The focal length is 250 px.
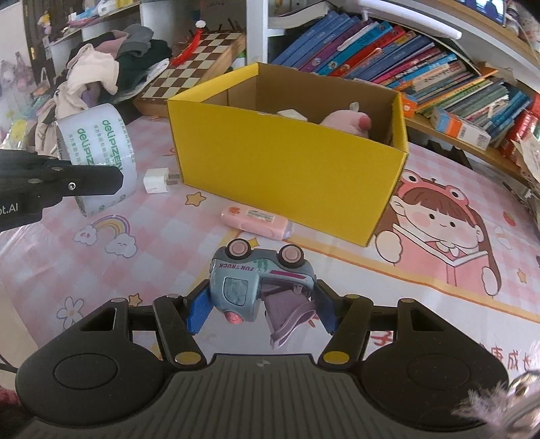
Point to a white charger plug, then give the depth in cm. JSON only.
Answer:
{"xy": [155, 180], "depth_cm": 28.8}

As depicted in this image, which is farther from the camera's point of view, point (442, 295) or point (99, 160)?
point (442, 295)

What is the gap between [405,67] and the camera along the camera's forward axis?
15.42 inches

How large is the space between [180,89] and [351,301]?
0.483 m

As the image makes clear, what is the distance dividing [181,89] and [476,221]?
0.568m

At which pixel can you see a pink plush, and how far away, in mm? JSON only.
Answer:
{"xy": [344, 123], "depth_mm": 300}

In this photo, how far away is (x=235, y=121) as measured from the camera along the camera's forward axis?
0.213 m

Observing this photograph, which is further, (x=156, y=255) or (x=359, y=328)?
(x=156, y=255)

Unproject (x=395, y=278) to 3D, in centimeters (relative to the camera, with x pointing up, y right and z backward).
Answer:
(-5.4, 13.4, -22.4)

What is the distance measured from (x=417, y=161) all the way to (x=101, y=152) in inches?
18.05

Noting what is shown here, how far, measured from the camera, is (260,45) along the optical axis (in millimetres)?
427

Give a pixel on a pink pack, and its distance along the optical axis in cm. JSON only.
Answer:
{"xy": [255, 220], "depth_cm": 25.1}

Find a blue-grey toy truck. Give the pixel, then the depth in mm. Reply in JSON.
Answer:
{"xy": [256, 280], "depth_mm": 118}

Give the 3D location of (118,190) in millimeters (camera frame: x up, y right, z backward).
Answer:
(22, -93, -146)

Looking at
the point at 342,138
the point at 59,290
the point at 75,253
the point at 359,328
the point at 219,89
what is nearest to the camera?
the point at 359,328

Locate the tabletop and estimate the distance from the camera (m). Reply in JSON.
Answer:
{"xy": [438, 304], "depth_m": 0.200}

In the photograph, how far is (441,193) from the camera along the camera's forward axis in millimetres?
319

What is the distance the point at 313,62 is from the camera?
1.577 feet

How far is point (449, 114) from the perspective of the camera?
0.381 meters

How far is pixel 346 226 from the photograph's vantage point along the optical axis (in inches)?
9.50

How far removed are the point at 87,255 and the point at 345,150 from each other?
0.283 m

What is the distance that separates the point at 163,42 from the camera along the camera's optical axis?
1.705 feet
